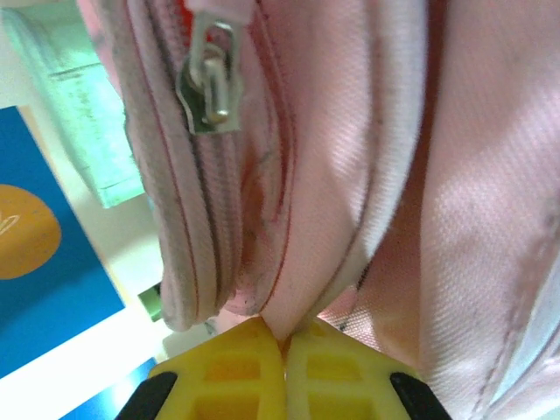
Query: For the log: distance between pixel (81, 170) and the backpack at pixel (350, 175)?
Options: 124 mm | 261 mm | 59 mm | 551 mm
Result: 551 mm
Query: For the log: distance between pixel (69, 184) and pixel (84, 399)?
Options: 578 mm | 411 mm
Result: 411 mm
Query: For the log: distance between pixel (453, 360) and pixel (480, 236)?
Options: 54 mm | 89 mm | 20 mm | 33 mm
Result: 33 mm
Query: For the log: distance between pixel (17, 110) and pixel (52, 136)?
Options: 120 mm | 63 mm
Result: 63 mm
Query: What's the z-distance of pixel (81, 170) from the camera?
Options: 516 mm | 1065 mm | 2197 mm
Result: 516 mm
